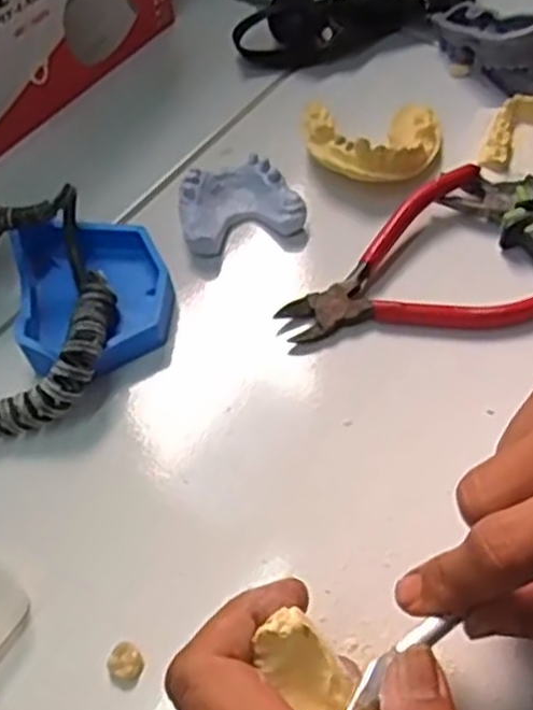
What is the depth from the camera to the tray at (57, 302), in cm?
37.2
